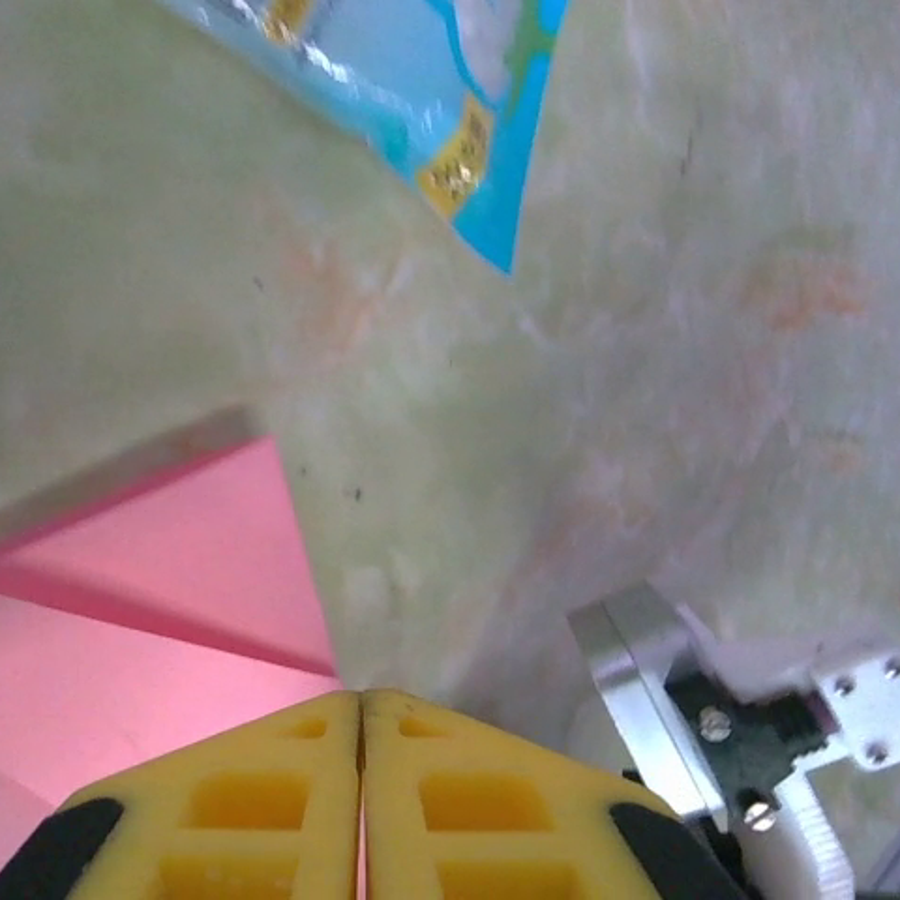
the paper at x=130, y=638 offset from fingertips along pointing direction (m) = 0.037
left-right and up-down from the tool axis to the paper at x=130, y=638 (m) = 0.045 to the left, 0.029 down
